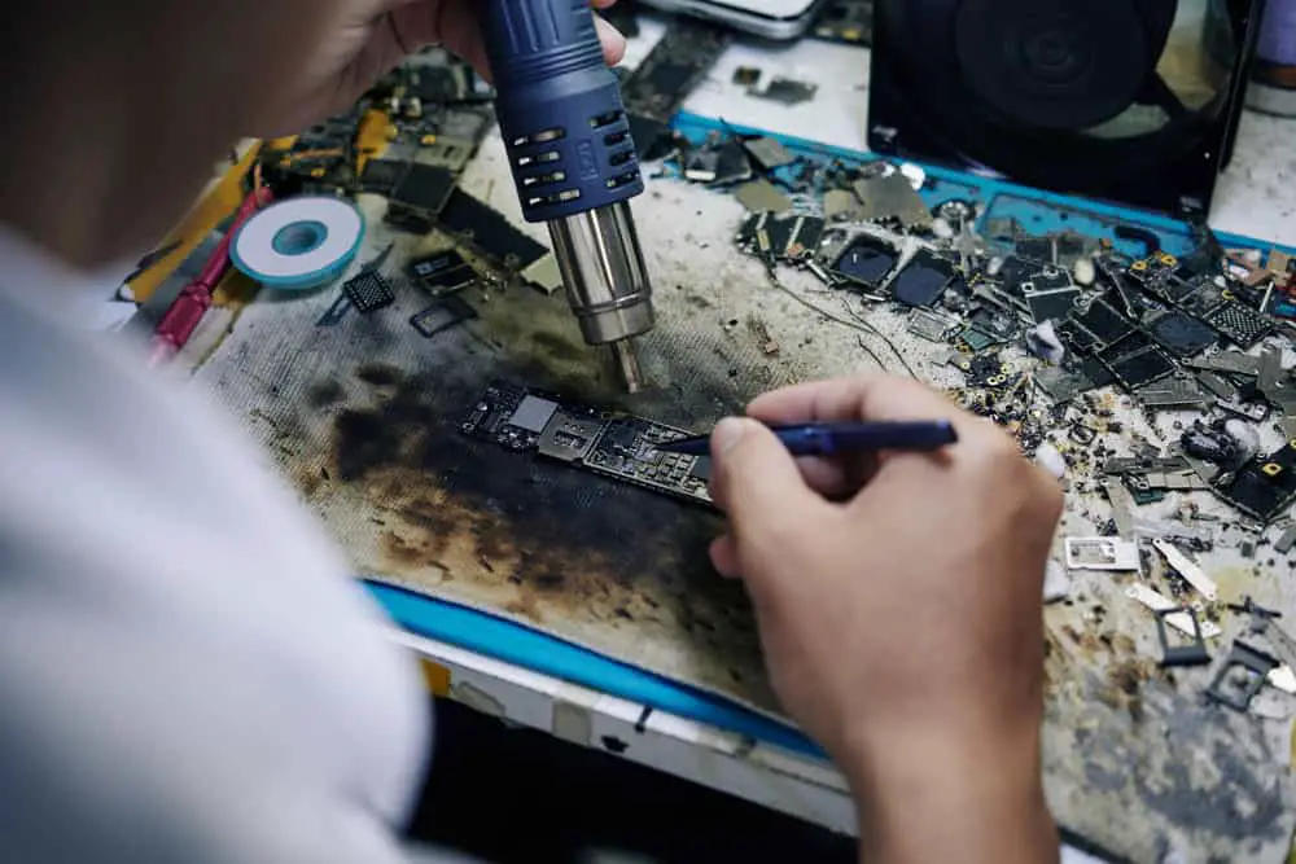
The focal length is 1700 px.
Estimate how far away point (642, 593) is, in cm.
59.4
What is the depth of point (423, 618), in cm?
59.6
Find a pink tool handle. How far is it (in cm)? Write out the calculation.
Position in the image: (201, 288)
Opposite edges: (152, 365), (263, 187)
Size in the image = √((263 - 152)² + (365 - 187)²) = 210 px
True size ≈ 8.5 cm
Depth = focal length · true size / size in the image = 1700 · 8.5 / 210 = 68.8 cm
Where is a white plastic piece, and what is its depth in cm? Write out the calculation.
Position in the image: (298, 242)
Opposite edges: (232, 259), (363, 226)
Size in the image = √((363 - 232)² + (259 - 226)²) = 135 px
True size ≈ 5.6 cm
Depth = focal length · true size / size in the image = 1700 · 5.6 / 135 = 70.5 cm
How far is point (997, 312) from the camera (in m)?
0.676
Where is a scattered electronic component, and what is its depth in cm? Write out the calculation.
Position in the image: (590, 439)
Opposite edges: (473, 406), (709, 478)
Size in the image = √((709 - 473)² + (478 - 406)²) = 247 px
True size ≈ 9.2 cm
Depth = focal length · true size / size in the image = 1700 · 9.2 / 247 = 63.3 cm
